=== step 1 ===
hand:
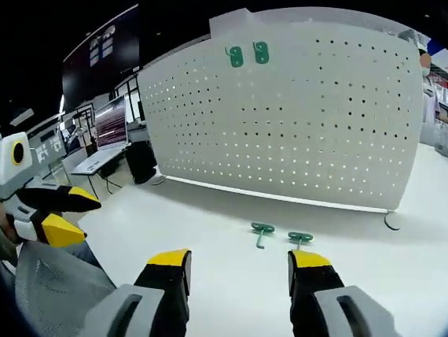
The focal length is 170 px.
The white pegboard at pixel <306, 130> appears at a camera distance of 269 mm.
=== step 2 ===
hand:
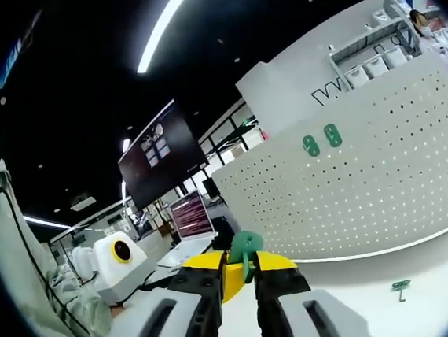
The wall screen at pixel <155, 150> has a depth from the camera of 771 mm.
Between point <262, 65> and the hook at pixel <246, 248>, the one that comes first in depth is the hook at pixel <246, 248>.
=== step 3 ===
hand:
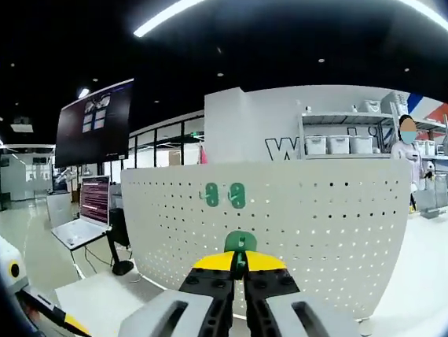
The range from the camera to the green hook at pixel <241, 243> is 113 mm.
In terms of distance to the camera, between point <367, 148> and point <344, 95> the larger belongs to point <344, 95>.
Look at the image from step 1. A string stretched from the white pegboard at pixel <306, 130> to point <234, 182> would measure 214 mm.
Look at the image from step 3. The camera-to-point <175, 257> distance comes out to 354 mm.
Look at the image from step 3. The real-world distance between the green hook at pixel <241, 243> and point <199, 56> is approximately 2542 mm.
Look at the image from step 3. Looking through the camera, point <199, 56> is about 1988 mm away.
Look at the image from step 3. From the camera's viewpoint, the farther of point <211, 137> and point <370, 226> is point <211, 137>.
